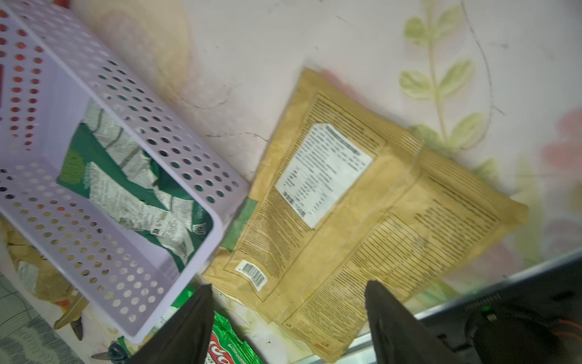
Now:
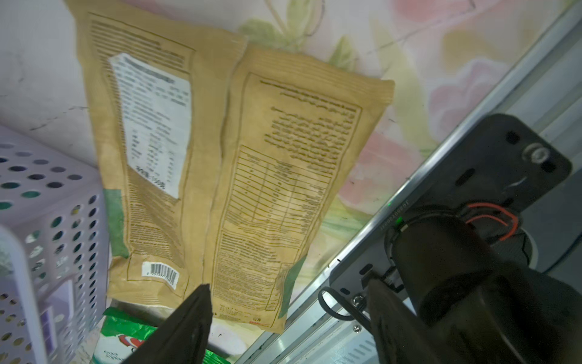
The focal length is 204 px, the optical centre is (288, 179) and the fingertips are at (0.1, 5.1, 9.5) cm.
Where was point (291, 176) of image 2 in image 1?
[424, 249]
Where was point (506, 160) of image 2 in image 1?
out of view
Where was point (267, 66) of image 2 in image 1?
[432, 166]
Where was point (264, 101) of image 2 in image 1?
[429, 193]
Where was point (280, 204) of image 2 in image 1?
[405, 265]
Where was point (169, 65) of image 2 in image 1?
[363, 145]
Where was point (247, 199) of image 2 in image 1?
[377, 251]
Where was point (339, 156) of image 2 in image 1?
[469, 248]
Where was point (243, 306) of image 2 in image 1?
[322, 330]
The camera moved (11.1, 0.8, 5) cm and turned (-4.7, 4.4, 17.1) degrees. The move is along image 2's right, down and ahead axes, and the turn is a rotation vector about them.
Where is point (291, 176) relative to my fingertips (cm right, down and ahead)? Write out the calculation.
Match in image 1: (424, 249)
Lens distortion: small
Without the rotation = (424, 249) rotated by (4.7, -4.4, -17.1) degrees = (412, 190)
Shift in x = 412 - 291 = 121 px
Pixels from centre = 412 - 288 = 124 px
Depth = (focal length * move right - pixels from centre * move ahead) / shift = (204 * 11.1 - 124 * 5) / 121 = (2264.4 - 620) / 121 = 1644.4 / 121 = 13.6 cm
Right of the camera = (x - centre x) * depth / focal length = (291 - 288) * 13.6 / 204 = 0.2 cm
Down from the camera = (y - centre y) * depth / focal length = (176 - 179) * 13.6 / 204 = -0.2 cm
Offset = (right, down, depth) - fingertips = (0.2, -0.2, 13.6) - (0.1, 5.1, 9.5) = (0.1, -5.3, 4.1) cm
Would the fingertips close on that exact spot? no
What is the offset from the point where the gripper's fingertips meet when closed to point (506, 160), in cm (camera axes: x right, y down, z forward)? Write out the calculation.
Match in image 1: out of view, so can't triangulate
Estimated depth ~ 14.8 cm
Right of the camera = (x - centre x) * depth / focal length = (506 - 288) * 14.8 / 204 = 15.8 cm
Down from the camera = (y - centre y) * depth / focal length = (160 - 179) * 14.8 / 204 = -1.4 cm
Offset = (right, down, depth) - fingertips = (15.8, -1.4, 14.8) - (0.1, 5.1, 9.5) = (15.7, -6.5, 5.3) cm
Would the fingertips close on that exact spot? no
